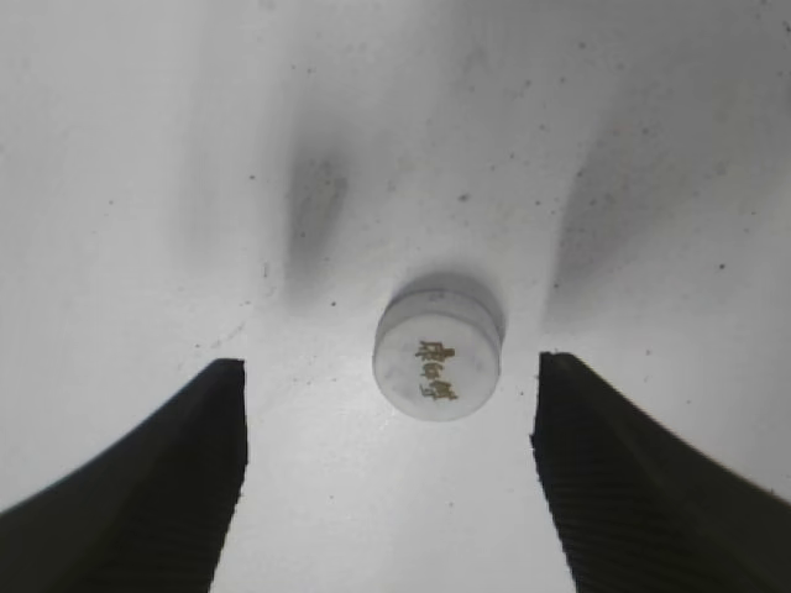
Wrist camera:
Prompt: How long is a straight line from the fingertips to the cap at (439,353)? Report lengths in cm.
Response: about 1.8cm

